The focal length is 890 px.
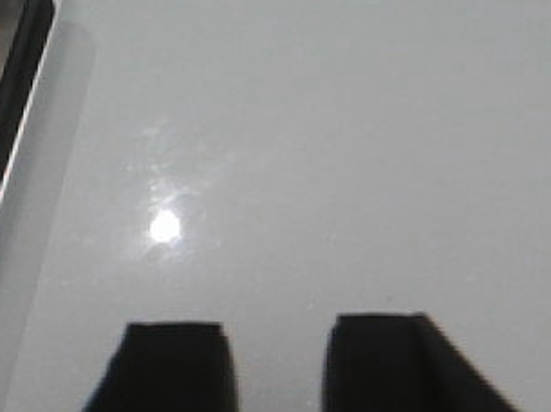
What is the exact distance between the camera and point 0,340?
1.093 ft

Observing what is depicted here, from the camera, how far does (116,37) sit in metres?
0.411

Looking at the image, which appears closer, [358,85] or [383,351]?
[383,351]

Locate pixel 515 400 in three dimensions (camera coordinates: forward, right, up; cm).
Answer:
(30.0, 7.9, -6.3)

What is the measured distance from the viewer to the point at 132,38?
1.341 ft

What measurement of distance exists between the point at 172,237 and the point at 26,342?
2.60 inches

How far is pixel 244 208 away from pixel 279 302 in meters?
0.043

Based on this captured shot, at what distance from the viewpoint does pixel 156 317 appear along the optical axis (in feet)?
1.087

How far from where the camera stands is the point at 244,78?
38.8 cm

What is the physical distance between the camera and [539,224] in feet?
1.093

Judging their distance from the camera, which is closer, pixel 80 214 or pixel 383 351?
pixel 383 351

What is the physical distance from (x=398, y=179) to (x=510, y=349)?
0.258 feet

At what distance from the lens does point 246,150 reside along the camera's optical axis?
367 mm

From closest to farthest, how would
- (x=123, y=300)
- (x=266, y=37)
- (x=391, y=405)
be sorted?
(x=391, y=405) → (x=123, y=300) → (x=266, y=37)

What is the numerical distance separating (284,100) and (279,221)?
61 millimetres

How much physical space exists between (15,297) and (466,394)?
26.7cm

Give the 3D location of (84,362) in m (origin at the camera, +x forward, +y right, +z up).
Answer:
(0.324, -0.069, -0.056)

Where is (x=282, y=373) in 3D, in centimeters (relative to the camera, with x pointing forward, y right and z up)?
(31.4, 0.2, -5.8)

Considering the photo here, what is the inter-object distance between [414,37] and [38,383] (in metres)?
0.212

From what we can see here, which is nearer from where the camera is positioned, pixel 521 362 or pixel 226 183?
pixel 521 362

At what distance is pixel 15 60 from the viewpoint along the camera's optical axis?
0.359m

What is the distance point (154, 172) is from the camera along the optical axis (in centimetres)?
36.7

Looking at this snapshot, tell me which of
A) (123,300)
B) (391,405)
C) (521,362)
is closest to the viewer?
(391,405)
